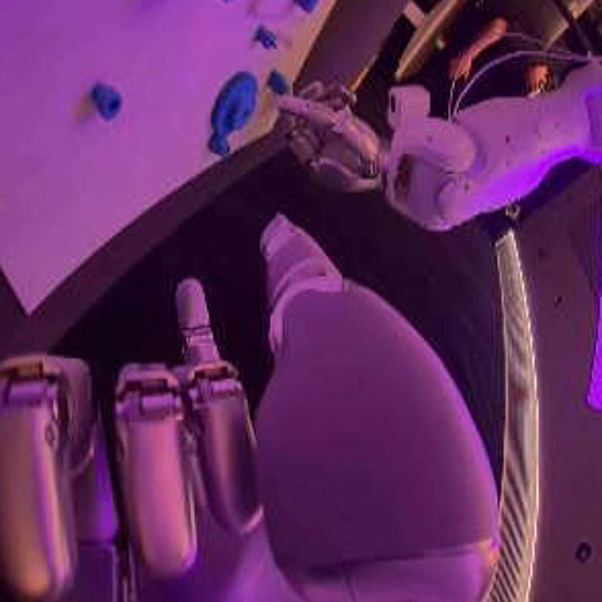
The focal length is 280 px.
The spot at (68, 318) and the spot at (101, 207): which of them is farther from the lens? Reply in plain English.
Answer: Out of the spot at (68, 318) and the spot at (101, 207), the one further from the camera is the spot at (68, 318).
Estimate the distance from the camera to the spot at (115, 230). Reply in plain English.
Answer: The range from the camera to the spot at (115, 230) is 0.221 meters.
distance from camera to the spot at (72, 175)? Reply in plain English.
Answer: The estimated depth of the spot at (72, 175) from the camera is 0.132 meters.
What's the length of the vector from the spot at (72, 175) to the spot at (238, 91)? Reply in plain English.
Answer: The actual distance between the spot at (72, 175) and the spot at (238, 91) is close to 0.170 meters.
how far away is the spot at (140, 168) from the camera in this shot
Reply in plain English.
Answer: The camera is separated from the spot at (140, 168) by 0.199 meters.
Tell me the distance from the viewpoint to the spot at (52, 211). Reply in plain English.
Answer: Looking through the camera, the spot at (52, 211) is about 0.131 meters away.
